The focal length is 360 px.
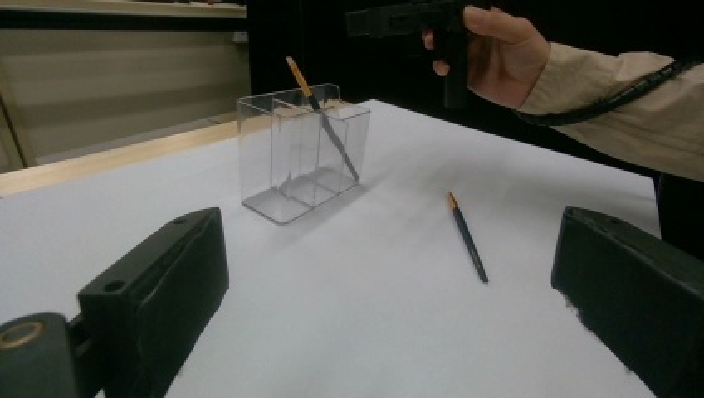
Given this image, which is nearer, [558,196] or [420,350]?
[420,350]

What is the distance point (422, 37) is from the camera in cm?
36.6

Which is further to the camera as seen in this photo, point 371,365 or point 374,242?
point 374,242

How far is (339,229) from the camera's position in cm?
32.9

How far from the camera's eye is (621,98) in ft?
1.128

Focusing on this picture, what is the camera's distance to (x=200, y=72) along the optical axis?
1.616 meters

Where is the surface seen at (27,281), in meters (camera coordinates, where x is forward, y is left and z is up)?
(0.234, 0.213, -0.054)

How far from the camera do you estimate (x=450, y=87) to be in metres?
0.383

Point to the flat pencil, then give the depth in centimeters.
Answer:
[469, 237], 33.1 centimeters

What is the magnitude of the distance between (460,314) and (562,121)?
248 mm

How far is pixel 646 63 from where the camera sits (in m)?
0.343

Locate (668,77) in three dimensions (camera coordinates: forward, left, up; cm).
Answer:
(33.2, -29.3, 11.4)

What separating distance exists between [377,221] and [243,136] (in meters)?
0.146

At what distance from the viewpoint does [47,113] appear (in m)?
1.199

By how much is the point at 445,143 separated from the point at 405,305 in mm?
371

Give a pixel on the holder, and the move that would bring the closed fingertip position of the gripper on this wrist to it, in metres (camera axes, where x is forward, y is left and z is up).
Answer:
[283, 166], offset (0.186, 0.067, 0.035)

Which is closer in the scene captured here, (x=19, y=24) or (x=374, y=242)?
(x=374, y=242)

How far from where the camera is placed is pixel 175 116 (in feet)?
5.232

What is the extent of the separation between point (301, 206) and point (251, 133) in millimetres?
80
